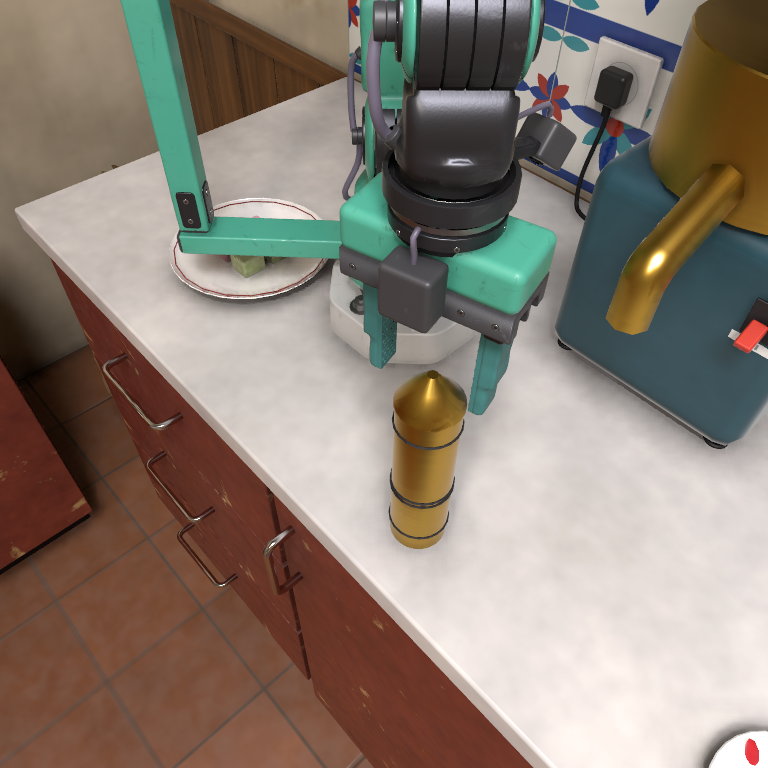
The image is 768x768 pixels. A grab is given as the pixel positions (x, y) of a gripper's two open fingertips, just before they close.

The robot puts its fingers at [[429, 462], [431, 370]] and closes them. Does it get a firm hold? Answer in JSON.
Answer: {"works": true}

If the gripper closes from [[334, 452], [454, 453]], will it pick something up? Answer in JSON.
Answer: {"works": false, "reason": "misses"}

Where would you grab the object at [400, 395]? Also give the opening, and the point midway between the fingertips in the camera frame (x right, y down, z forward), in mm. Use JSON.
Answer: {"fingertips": [[378, 407], [481, 413]], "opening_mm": 72, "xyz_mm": [32, 18, 471]}

